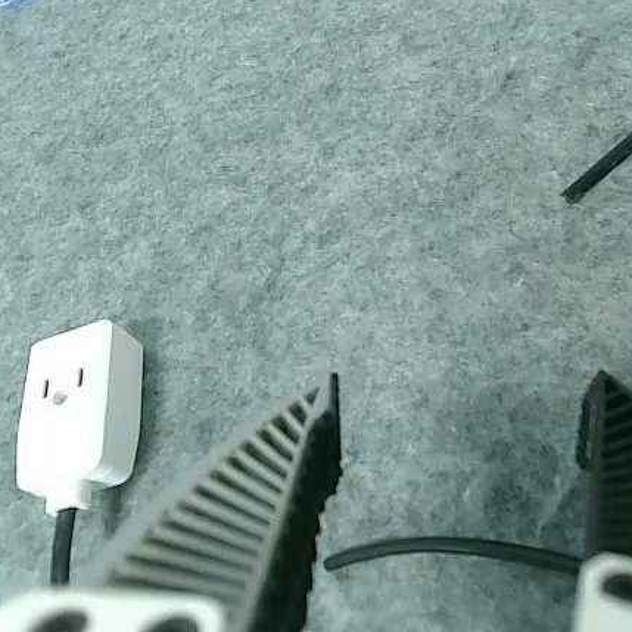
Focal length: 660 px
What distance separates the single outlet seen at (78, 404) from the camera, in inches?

roughly 6.9 inches

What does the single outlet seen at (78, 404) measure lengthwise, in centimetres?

roughly 4.9 centimetres

